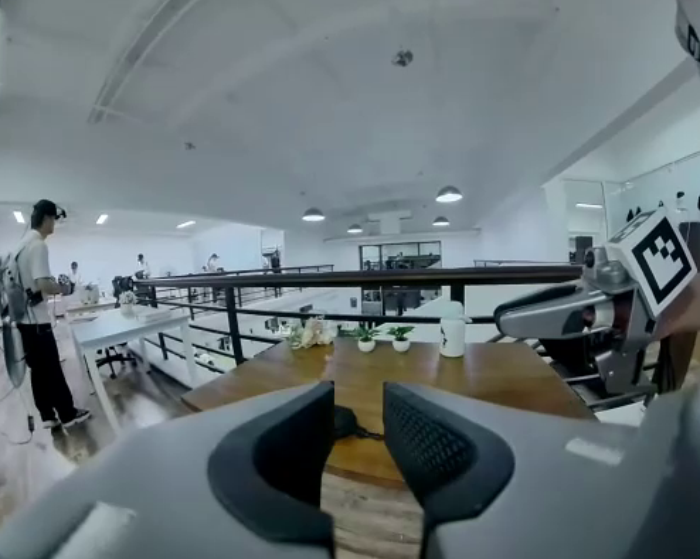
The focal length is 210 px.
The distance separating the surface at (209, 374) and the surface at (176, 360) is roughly seventy-five centimetres.
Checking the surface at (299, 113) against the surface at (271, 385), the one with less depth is the surface at (271, 385).
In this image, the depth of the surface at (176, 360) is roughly one hundred ninety centimetres.
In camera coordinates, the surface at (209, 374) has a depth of one hundred fifty-seven centimetres.
